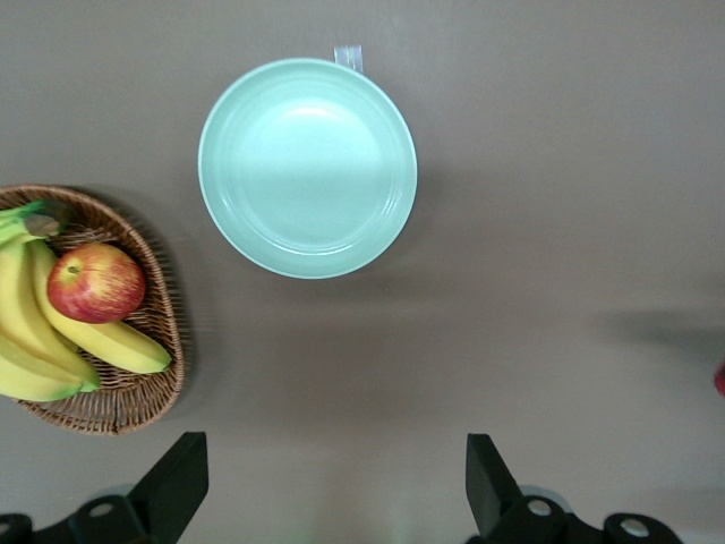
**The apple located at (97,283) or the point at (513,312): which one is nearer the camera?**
the apple located at (97,283)

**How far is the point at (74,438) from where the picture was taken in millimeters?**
about 538 millimetres

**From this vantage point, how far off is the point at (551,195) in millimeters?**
about 432 millimetres

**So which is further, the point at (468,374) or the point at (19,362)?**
the point at (468,374)

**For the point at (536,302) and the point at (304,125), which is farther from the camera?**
the point at (536,302)

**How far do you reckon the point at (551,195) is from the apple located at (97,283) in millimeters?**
about 432 millimetres

